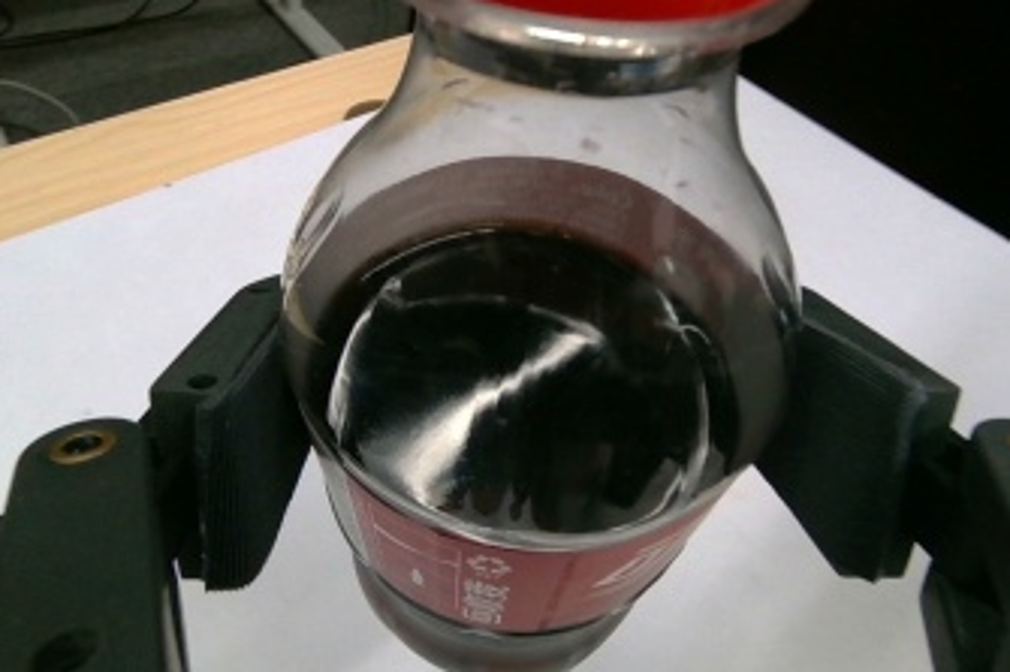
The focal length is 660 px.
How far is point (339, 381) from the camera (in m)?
0.07
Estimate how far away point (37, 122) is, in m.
1.28
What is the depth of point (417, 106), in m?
0.07
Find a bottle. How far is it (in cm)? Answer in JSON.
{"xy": [541, 308], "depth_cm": 6.7}
